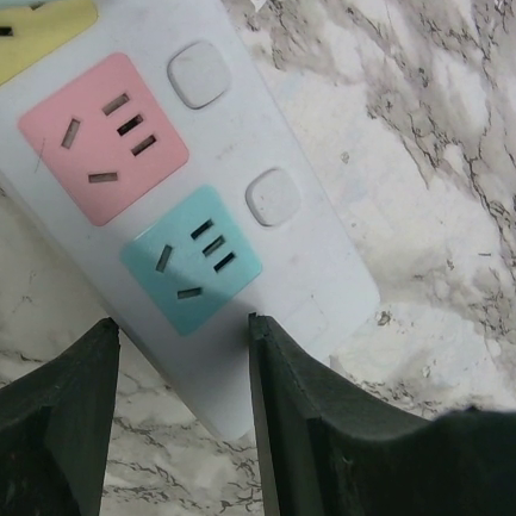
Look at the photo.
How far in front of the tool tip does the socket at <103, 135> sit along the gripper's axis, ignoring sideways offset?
22 mm
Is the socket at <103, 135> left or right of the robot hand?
Left
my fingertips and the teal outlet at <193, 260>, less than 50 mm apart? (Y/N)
Y
